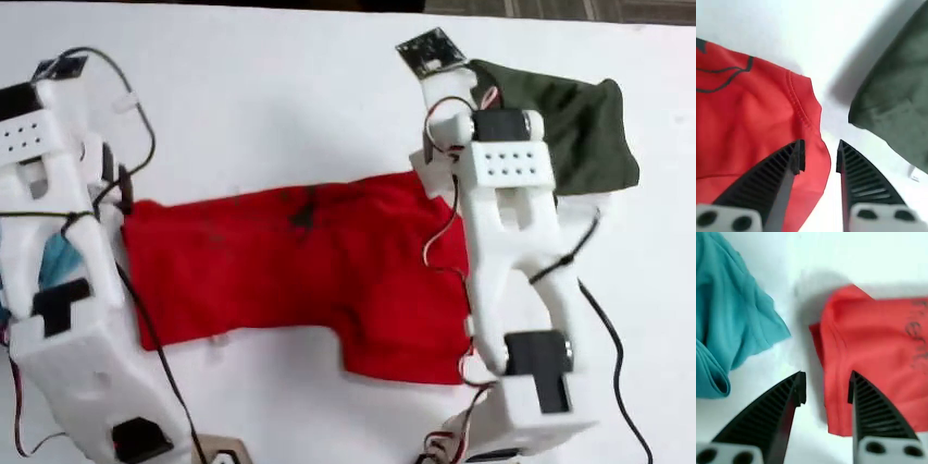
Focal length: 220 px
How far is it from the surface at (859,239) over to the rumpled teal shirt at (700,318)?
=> around 12.7cm
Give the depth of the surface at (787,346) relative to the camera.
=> around 19.3cm
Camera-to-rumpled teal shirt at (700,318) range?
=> around 16.2cm
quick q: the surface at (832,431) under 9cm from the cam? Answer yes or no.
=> no
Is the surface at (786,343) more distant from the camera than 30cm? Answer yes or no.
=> no
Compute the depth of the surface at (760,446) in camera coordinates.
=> around 8.0cm
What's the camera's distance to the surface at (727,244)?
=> around 14.7cm
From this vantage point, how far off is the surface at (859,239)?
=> around 15.4cm
